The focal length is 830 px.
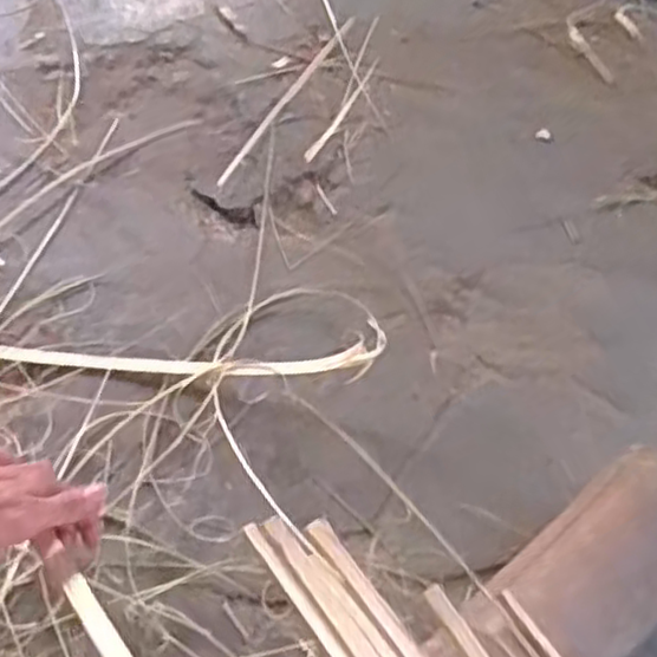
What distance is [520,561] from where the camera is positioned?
2.004 feet

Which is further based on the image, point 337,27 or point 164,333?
point 337,27

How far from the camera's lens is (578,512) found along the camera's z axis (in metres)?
0.63

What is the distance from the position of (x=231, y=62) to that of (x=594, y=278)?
529 mm

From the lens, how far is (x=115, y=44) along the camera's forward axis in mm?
1049

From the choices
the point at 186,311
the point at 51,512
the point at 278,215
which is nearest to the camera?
the point at 51,512

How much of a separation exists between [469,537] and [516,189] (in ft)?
1.43

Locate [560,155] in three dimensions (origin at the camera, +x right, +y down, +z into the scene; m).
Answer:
(0.281, -0.210, 1.022)

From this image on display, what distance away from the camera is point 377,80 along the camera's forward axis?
105.5cm

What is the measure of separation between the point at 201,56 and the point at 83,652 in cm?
75.9

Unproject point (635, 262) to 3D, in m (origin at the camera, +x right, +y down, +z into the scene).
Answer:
(0.334, -0.072, 0.928)

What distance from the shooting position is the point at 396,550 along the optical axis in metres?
0.69

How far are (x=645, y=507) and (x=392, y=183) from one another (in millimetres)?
471

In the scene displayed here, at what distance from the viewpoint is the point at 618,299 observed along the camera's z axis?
0.89 m

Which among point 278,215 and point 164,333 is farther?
point 278,215

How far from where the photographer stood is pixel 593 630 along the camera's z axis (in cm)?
56.9

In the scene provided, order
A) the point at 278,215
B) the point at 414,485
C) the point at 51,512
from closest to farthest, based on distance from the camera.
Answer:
the point at 51,512, the point at 414,485, the point at 278,215

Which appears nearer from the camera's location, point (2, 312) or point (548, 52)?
point (2, 312)

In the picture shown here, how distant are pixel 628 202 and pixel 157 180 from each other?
0.54 metres

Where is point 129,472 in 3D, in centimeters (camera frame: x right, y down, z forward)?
(-16.2, 11.7, 66.8)

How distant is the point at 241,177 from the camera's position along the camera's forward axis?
923mm

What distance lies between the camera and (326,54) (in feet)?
3.58

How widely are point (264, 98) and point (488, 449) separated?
52.6 centimetres
